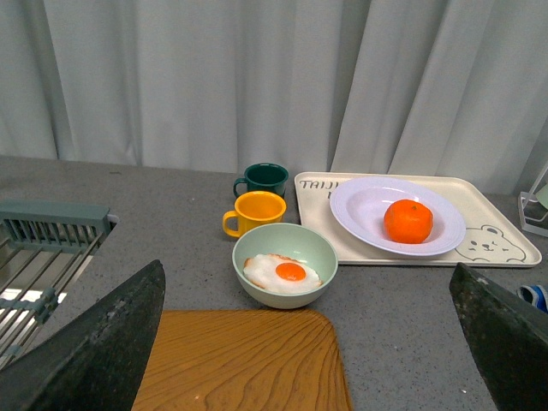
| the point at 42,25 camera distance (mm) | 605 |
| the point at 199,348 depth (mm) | 370 |
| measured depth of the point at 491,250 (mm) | 562 |
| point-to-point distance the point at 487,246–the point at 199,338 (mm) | 489 |
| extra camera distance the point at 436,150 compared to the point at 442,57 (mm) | 105 |
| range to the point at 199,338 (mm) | 379 |
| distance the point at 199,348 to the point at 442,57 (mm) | 593 |
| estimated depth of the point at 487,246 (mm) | 571 |
